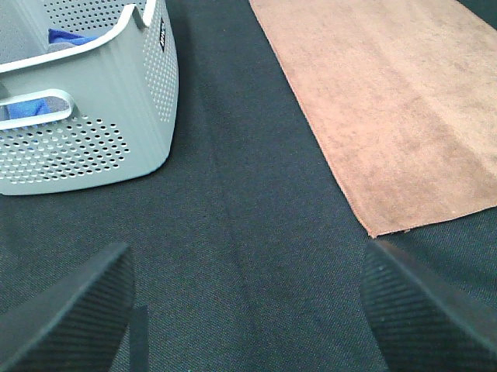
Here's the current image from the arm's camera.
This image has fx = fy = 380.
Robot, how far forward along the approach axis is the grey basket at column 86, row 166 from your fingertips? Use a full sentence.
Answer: The gripper's remaining advance to be level with the grey basket at column 86, row 166 is 30.6 centimeters.
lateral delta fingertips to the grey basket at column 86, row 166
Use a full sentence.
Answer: The TCP must translate sideways to align with the grey basket at column 86, row 166, by 17.5 centimeters left.
